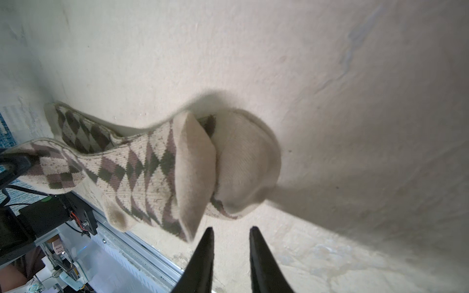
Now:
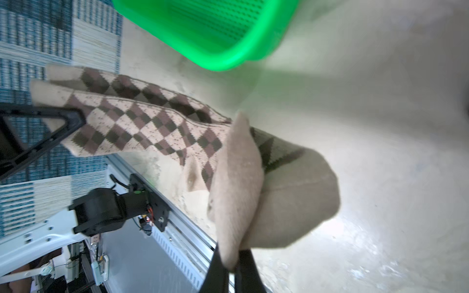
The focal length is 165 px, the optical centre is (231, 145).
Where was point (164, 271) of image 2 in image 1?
[117, 271]
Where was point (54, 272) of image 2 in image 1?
[42, 287]
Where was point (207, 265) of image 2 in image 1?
[144, 262]
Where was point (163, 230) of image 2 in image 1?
[95, 233]
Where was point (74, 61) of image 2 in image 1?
out of view
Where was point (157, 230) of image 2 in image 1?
[92, 234]
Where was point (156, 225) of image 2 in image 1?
[87, 229]
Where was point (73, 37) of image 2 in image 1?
out of view
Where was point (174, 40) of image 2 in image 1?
out of view
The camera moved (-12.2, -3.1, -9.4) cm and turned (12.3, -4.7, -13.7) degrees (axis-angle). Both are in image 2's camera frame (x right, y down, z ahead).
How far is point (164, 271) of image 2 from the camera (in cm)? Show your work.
In image 1: (117, 271)
Lens distortion: small, but non-square pixels can throw off triangulation
Depth: about 43.5 cm
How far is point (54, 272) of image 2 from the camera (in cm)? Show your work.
In image 1: (42, 287)
Lens distortion: small, but non-square pixels can throw off triangulation
Depth: about 94.7 cm
